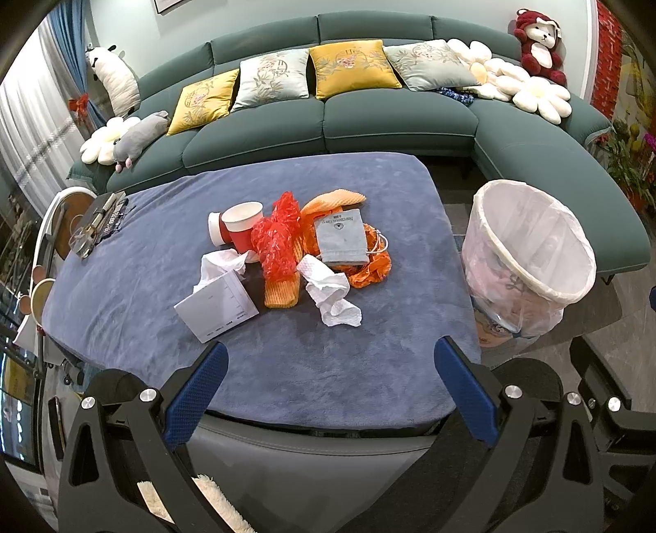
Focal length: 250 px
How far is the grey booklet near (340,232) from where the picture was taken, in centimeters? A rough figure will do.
39 cm
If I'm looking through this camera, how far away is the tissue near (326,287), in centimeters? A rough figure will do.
30 cm
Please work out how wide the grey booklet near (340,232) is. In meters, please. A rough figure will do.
0.07 m
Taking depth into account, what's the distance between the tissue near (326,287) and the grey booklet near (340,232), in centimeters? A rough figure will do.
12 cm
